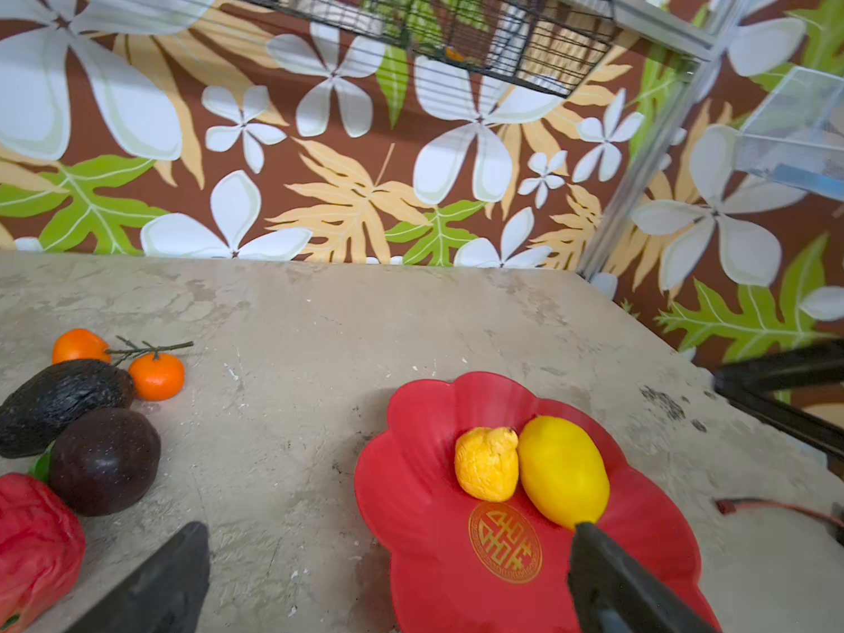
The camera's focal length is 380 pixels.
### Can I get the width of the wrinkled yellow fruit at (487, 460)?
Approximately 5.0 cm.

### How far is the wrinkled yellow fruit at (487, 460) from me, looking through this camera?
It's 30.1 cm away.

### How distant is the wrinkled yellow fruit at (487, 460) from the lemon at (565, 479)?
The distance is about 6.0 cm.

### Which is at less depth: the dark round fruit at (106, 451) or the gold emblem at (506, 542)?
The dark round fruit sits closer.

